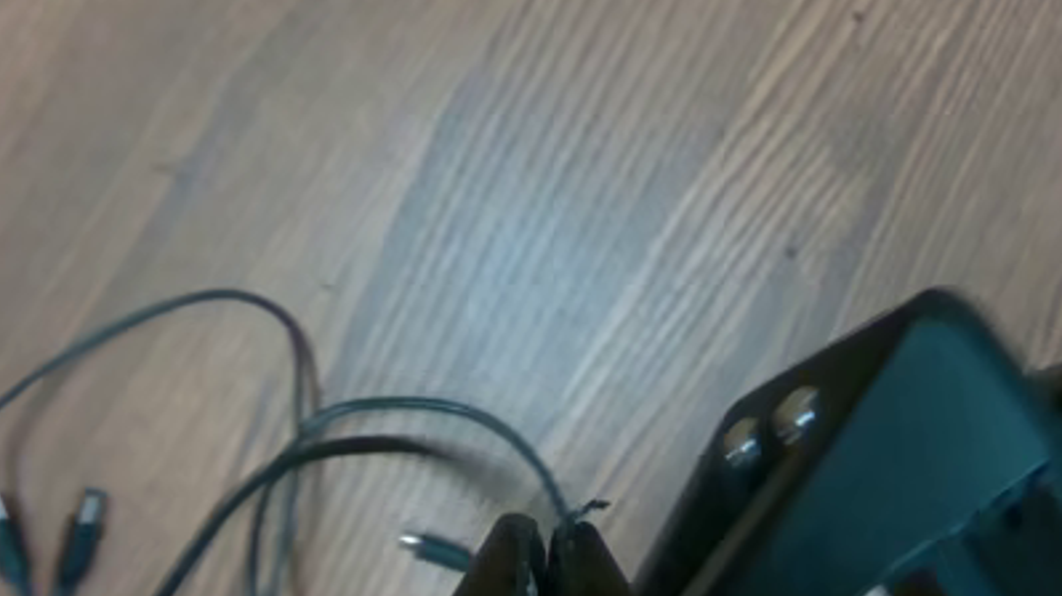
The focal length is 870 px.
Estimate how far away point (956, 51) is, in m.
0.409
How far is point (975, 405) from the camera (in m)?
0.091
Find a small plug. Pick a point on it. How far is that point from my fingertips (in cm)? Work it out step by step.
Where the fingertips would meet: pixel (547, 560), depth ≈ 9.5 cm
Small plug: pixel (83, 536), depth ≈ 38.2 cm
Forward = object depth - fingertip depth = 38.2 - 9.5 = 28.7 cm
Right of the fingertips ≈ -20.9 cm
Down from the fingertips ≈ 9.2 cm
Straight-line distance = √(forward² + right² + down²) = √(28.7² + (-20.9)² + 9.2²) = 36.7 cm
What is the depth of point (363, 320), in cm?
40.0
